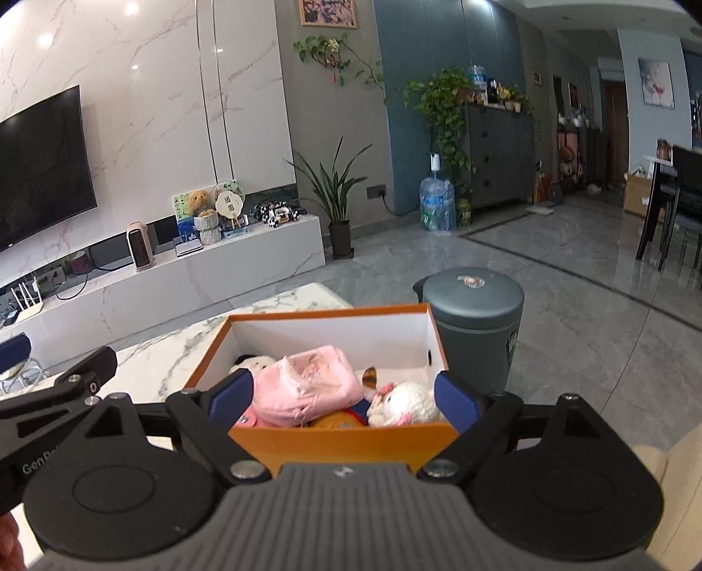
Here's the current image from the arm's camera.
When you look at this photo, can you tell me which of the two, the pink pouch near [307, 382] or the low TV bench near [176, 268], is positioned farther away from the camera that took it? the low TV bench
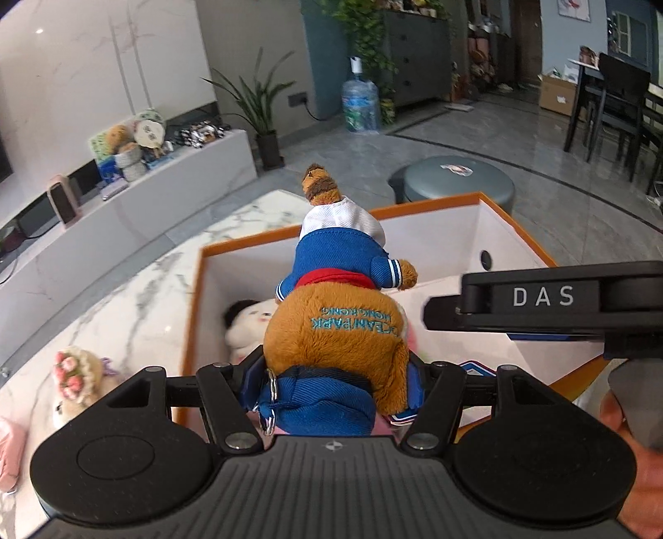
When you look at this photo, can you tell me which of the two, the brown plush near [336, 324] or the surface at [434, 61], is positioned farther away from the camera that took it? the surface at [434, 61]
